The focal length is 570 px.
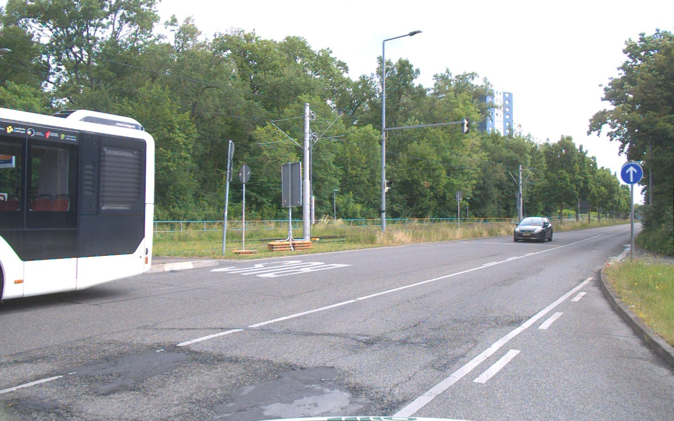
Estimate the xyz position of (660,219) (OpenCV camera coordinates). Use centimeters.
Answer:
(1684, 63, 3006)

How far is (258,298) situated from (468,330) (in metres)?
4.24

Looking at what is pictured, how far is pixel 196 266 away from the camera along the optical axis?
15.1 meters

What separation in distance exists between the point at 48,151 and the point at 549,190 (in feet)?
215

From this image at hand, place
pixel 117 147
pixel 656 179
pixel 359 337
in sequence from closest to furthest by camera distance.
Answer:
pixel 359 337 → pixel 117 147 → pixel 656 179

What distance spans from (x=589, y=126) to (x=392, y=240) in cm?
1752

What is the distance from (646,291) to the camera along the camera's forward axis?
1073 cm

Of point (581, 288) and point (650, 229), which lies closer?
point (581, 288)

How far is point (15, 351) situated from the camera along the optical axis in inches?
250

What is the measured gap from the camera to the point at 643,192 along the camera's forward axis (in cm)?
3455

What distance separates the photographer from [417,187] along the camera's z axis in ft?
228

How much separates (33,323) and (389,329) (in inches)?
193

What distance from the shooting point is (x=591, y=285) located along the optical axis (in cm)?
1287

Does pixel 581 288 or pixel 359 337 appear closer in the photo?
pixel 359 337

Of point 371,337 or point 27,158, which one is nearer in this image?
point 371,337

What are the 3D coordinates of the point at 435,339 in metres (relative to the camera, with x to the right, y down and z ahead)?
(1.16, 1.58, 7.09)

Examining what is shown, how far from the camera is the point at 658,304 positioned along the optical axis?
899cm

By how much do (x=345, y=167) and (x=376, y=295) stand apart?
5585 cm

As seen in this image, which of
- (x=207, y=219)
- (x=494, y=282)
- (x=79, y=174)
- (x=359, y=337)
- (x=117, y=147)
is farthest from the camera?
(x=207, y=219)

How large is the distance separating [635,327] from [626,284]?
4.49 metres

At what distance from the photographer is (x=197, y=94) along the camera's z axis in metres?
56.3

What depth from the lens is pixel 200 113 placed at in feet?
199

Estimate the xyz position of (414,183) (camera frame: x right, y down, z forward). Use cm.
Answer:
(893, -275, 6996)
